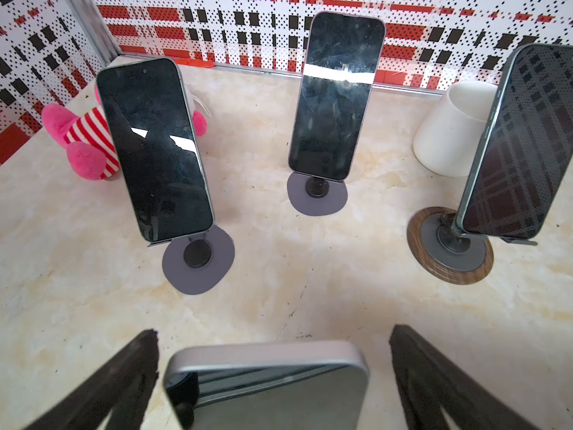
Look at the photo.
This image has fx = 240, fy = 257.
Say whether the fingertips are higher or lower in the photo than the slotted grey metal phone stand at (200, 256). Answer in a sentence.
The fingertips are lower in the photo.

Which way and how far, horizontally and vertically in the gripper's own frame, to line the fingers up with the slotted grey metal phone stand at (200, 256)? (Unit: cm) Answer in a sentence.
Aligning the claw with the slotted grey metal phone stand at (200, 256) in the gripper's own frame takes 8.7 cm to the left and 8.8 cm down.

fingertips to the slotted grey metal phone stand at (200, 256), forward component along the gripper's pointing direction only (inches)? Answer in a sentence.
The remaining forward travel before the fingers are even with the slotted grey metal phone stand at (200, 256) is 6.9 in.

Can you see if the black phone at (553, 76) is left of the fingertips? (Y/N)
N.

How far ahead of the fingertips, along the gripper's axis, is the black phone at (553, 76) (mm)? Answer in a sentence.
Along the tool axis, the black phone at (553, 76) sits beyond the tool tip by 145 mm.

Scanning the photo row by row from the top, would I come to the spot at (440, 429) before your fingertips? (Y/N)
N.

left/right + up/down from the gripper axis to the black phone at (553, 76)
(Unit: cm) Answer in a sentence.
Aligning the claw with the black phone at (553, 76) in the end effector's frame takes 21.7 cm to the right and 9.0 cm up.

